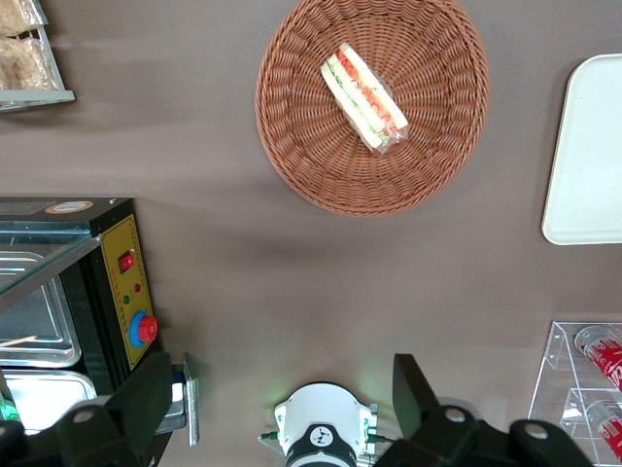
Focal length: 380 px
Input: Checking: how far is the sandwich near (364, 96) from my camera right now?
Output: Around 44.1 centimetres.
Input: Report the depth value at point (237, 386).
Output: Around 73.7 centimetres.
Input: How far back from the lens is the basket near (292, 146)?
Output: Around 53.4 centimetres.
Input: Compute the depth of the tray near (593, 156) in camera coordinates.
Output: Around 53.8 centimetres.
Input: what is distance of point (535, 57) to the camera
Output: Around 49.6 centimetres.
Input: Tell me the distance from the camera to point (31, 386).
Output: Around 59.8 centimetres.
Input: Taking point (63, 362) as the closer one, how much farther is point (326, 357)?
Output: Around 12.0 centimetres.
Input: Distance of the basket near (292, 146) relative to point (237, 386)?
Output: Around 48.2 centimetres.
